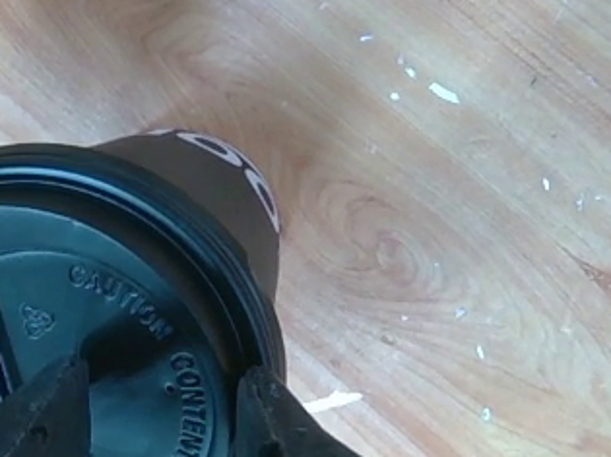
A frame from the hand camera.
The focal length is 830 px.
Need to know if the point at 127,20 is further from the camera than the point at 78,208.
yes
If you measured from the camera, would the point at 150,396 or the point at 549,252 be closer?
the point at 150,396
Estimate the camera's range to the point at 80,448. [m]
0.134 meters
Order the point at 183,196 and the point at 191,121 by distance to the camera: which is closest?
the point at 183,196
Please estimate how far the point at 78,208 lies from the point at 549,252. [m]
0.156 meters
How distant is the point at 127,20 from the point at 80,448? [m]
0.148 meters
